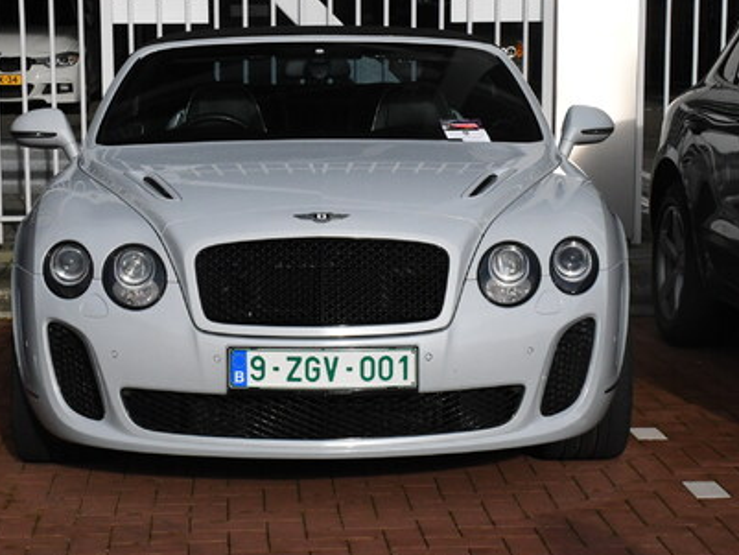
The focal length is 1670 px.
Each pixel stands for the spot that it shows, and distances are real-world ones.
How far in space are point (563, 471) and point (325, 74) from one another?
176 centimetres

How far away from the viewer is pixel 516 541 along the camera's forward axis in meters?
4.61

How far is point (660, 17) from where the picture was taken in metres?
29.0

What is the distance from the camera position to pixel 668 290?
7.53 m

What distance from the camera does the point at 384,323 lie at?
478 cm

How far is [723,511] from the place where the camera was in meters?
4.93

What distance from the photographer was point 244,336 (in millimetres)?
4732

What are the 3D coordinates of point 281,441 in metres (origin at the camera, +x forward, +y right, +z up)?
(4.82, -0.26, -0.47)

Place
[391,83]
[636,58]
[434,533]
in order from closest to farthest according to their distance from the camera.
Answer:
[434,533] < [391,83] < [636,58]

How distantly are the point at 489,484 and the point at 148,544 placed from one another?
3.79ft

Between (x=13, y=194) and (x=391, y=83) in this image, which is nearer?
(x=391, y=83)

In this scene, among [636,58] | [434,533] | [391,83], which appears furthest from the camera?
[636,58]

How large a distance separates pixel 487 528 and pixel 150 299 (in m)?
1.16

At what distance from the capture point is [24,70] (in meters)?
9.22

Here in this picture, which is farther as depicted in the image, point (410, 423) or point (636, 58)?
point (636, 58)

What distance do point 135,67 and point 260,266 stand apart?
5.65 feet

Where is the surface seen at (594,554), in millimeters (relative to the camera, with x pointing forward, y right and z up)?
(4486, 602, -741)

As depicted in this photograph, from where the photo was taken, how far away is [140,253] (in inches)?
192

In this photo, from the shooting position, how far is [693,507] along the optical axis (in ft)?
16.3

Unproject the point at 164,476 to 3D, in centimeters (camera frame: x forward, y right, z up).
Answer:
(529, -65, -63)

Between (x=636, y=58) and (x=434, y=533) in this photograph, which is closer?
(x=434, y=533)

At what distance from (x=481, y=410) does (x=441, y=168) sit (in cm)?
86

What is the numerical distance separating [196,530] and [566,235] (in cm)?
139
